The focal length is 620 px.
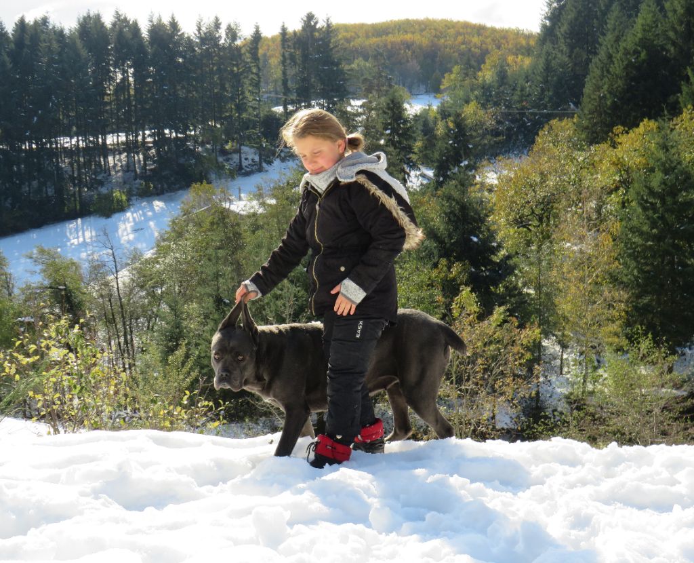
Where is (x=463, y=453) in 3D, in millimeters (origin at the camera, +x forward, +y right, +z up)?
(4109, 770, -1132)

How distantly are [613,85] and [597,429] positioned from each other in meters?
32.4

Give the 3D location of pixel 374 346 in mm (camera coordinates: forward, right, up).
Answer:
(4172, 184, -437)

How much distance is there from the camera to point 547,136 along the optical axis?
4994 centimetres

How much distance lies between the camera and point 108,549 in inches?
102

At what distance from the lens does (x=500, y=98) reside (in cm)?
7200

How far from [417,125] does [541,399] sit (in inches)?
1435

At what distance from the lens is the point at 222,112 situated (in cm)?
6856

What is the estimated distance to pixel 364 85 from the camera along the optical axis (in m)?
75.6

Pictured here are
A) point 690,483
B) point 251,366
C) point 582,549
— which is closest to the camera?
point 582,549

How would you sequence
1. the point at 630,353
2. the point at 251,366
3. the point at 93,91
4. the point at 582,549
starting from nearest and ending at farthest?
the point at 582,549 < the point at 251,366 < the point at 630,353 < the point at 93,91

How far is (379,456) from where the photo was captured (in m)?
4.19

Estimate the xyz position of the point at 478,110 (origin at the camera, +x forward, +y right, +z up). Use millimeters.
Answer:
(64875, 13637, 17725)

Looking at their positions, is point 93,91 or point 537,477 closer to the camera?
point 537,477

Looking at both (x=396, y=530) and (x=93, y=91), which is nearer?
(x=396, y=530)

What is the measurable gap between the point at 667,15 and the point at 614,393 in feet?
136

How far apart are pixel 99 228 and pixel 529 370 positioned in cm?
4230

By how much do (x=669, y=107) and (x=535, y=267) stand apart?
74.8ft

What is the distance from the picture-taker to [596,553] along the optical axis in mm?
2637

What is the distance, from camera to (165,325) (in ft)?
85.9

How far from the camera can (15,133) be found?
193 feet

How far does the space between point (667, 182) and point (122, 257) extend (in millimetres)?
36598

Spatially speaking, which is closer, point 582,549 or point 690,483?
point 582,549
